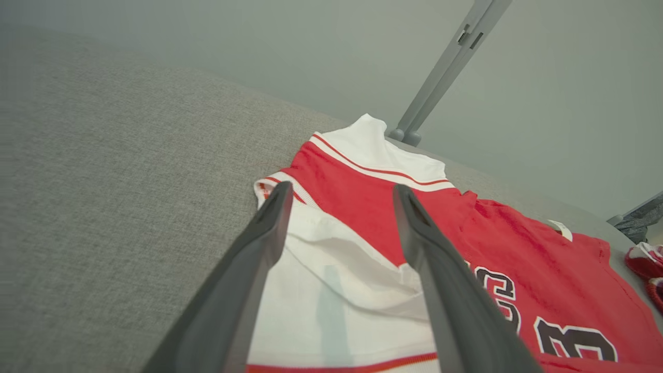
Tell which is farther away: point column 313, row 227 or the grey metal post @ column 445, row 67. the grey metal post @ column 445, row 67
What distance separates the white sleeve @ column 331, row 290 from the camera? about 0.136 m
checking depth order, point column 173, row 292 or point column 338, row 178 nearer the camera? point column 173, row 292
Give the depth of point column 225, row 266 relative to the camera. about 0.067 m
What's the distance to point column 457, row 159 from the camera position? about 0.719 m
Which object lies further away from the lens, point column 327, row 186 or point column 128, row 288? point column 327, row 186
